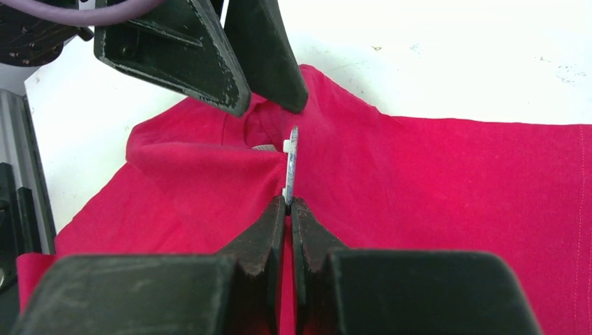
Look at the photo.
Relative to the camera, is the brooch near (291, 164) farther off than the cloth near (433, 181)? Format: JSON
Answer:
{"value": false}
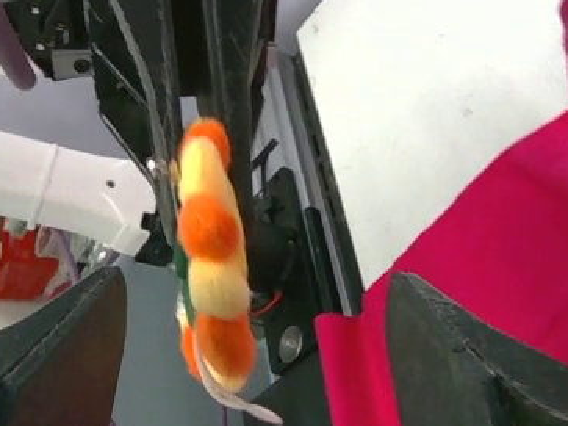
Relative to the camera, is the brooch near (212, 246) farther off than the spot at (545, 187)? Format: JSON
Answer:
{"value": false}
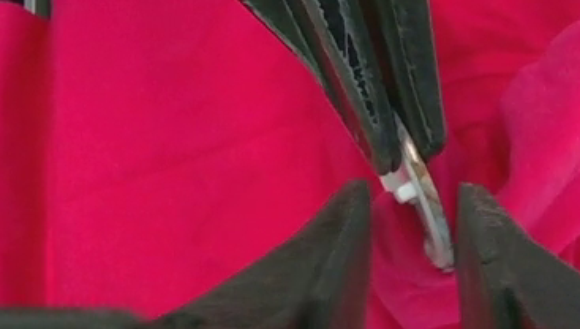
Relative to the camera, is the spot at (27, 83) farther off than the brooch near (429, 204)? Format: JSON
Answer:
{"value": true}
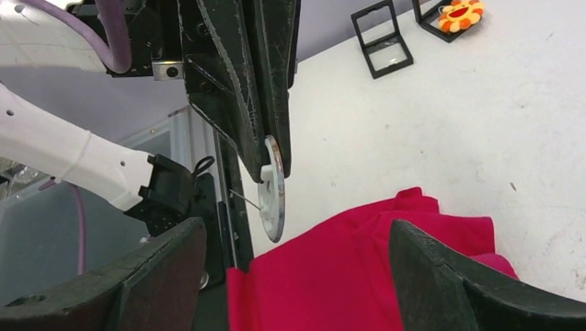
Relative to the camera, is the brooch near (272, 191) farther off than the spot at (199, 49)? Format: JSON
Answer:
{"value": false}
